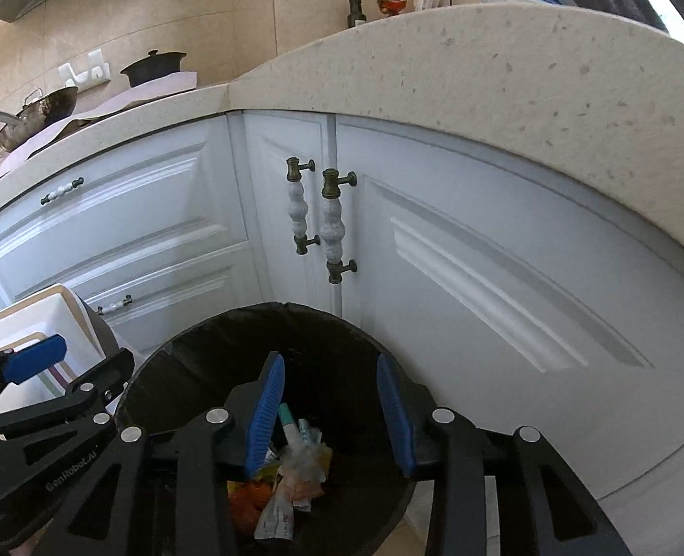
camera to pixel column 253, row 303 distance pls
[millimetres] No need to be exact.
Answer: about 800 millimeters
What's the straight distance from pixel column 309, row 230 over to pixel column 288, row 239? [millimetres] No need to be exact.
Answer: about 136 millimeters
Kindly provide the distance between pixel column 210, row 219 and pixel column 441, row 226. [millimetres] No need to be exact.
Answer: about 580 millimeters
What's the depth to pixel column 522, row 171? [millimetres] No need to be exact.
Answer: about 109 millimeters
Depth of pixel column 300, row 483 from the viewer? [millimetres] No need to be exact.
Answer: about 276 millimeters
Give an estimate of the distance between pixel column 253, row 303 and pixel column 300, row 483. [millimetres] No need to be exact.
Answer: about 586 millimeters
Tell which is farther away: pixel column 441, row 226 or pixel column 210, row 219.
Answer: pixel column 210, row 219
